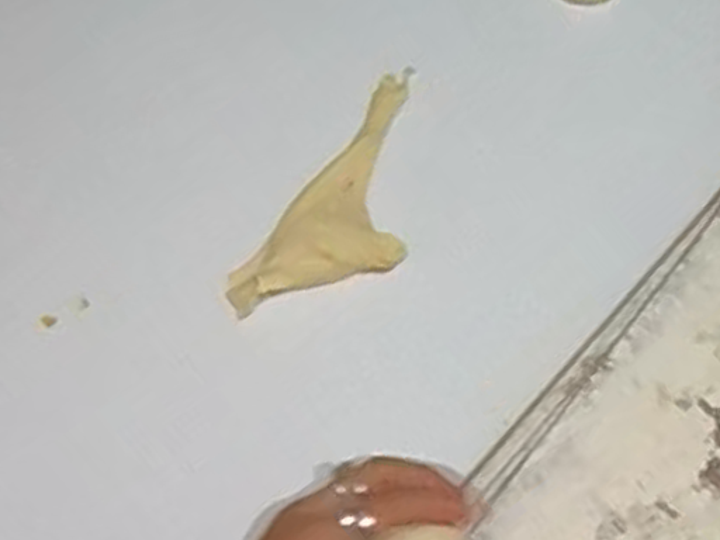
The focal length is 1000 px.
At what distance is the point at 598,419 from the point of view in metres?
0.542

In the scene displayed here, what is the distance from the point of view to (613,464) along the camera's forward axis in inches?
20.77

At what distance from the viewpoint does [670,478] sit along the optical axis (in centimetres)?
52.1

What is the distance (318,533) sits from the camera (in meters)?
0.397

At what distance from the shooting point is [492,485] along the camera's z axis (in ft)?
1.742

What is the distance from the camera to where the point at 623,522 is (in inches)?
20.07

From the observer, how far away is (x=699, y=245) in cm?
60.0

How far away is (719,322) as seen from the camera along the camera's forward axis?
0.570m
